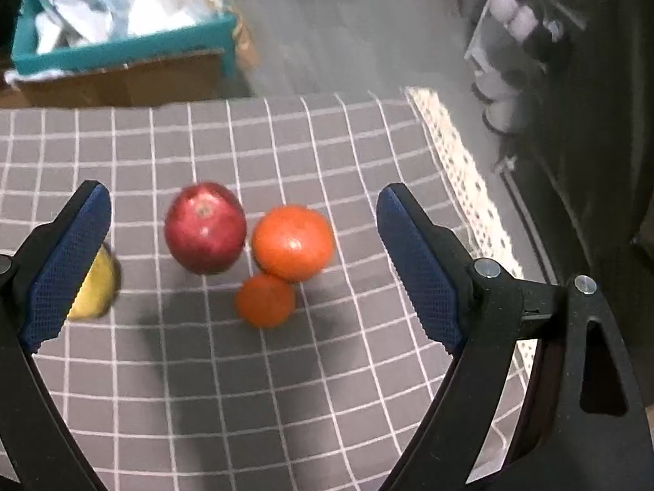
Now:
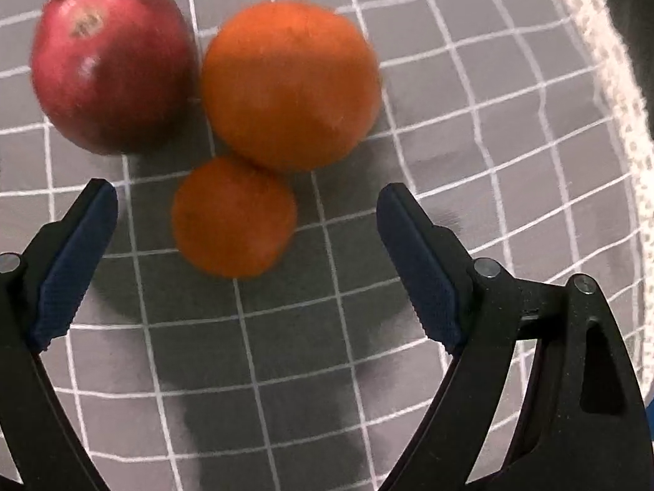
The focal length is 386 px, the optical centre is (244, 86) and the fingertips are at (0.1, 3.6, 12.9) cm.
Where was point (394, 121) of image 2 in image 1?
[344, 260]
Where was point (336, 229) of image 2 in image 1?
[314, 312]
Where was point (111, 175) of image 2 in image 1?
[197, 284]
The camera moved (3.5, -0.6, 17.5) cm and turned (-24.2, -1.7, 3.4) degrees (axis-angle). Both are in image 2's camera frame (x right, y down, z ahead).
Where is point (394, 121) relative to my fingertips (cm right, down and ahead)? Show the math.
Match in image 1: (344, 260)
Lens distortion: too large to triangulate
Depth ≈ 16.3 cm
Right of the camera ≈ 6.7 cm
Down from the camera ≈ 1.6 cm
From the fingertips = (right, down, depth) - fingertips = (6.7, 1.6, 16.3) - (0.1, 3.6, 12.9) = (6.6, -2.0, 3.4) cm
Would the fingertips close on that exact spot? no
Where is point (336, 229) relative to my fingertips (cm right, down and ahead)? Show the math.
Match in image 1: (314, 312)
Lens distortion: too large to triangulate
Depth ≈ 14.9 cm
Right of the camera ≈ 3.8 cm
Down from the camera ≈ 5.9 cm
From the fingertips = (right, down, depth) - fingertips = (3.8, 5.9, 14.9) - (0.1, 3.6, 12.9) = (3.7, 2.3, 2.0) cm
Would the fingertips close on that exact spot? no
